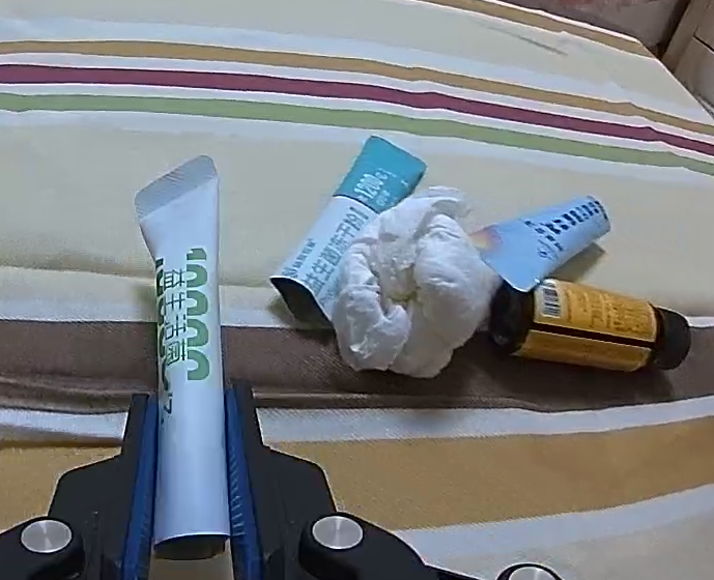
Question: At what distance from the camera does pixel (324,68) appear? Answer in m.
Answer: 0.260 m

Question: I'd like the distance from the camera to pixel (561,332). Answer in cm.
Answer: 17.4 cm

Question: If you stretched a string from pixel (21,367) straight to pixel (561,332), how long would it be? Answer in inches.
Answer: 5.7 in

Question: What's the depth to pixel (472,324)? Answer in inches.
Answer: 6.1 in

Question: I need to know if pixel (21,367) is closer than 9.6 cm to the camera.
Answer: nope

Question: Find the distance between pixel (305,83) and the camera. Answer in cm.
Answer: 24.9 cm

